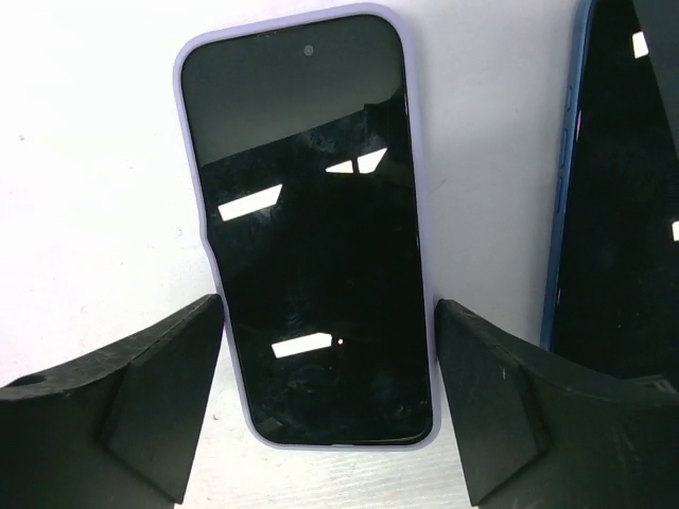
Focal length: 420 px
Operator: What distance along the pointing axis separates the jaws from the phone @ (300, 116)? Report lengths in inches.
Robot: approx. 1.3 inches
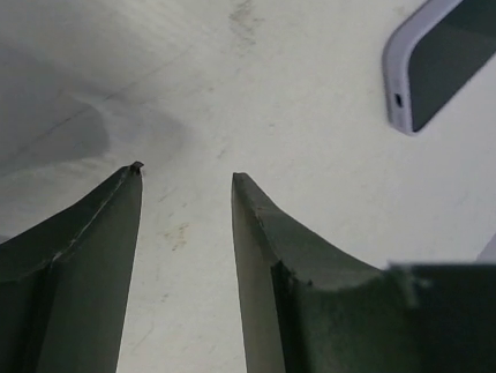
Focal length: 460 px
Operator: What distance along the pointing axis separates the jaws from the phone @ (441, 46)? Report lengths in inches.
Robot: approx. 4.0 inches
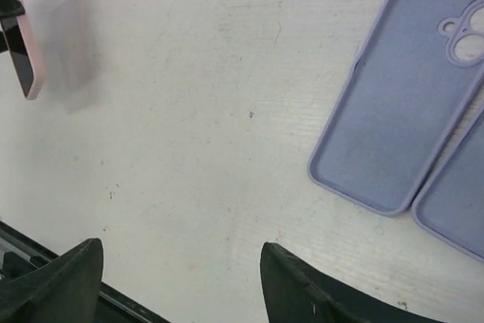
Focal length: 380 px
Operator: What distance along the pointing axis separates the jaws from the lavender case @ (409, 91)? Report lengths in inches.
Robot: approx. 5.4 inches
